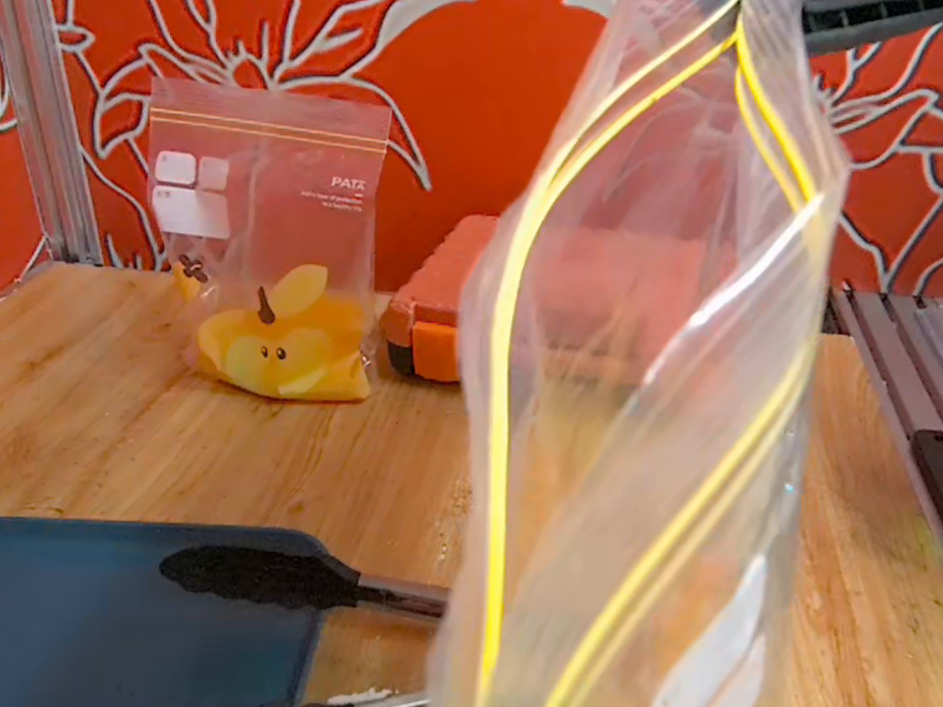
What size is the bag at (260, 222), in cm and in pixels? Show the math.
True span ≈ 19.2 cm
Endpoints: (247, 390), (271, 91)
Apparent span = √((271 − 247)² + (390 − 91)²) = 300 px
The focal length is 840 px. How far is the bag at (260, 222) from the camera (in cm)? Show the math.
Depth = focal length × true span ÷ apparent span = 840 × 19.2 ÷ 300 = 53.8 cm
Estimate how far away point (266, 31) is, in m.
0.738
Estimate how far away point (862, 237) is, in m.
0.744
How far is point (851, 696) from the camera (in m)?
0.385
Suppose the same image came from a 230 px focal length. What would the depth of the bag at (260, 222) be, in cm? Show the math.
Depth = focal length × true span ÷ apparent span = 230 × 19.2 ÷ 300 = 14.7 cm
